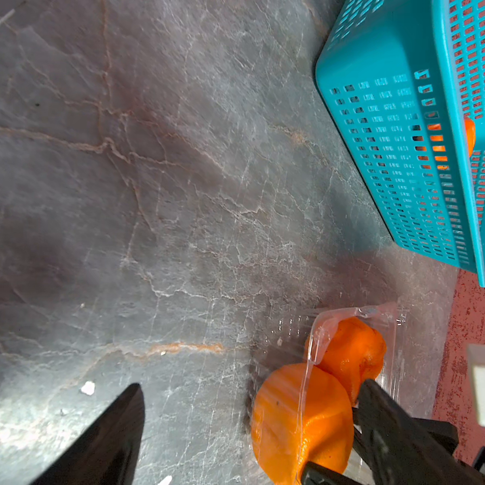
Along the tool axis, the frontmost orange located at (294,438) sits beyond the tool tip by 1.4 inches.
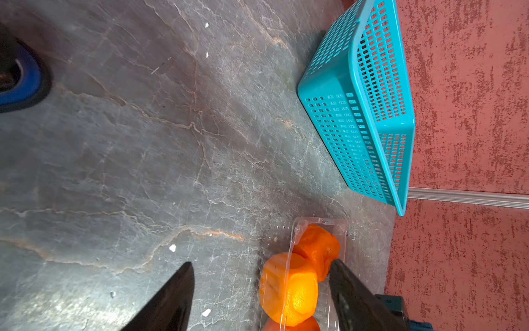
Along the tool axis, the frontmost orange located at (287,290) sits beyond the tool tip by 2.3 inches.
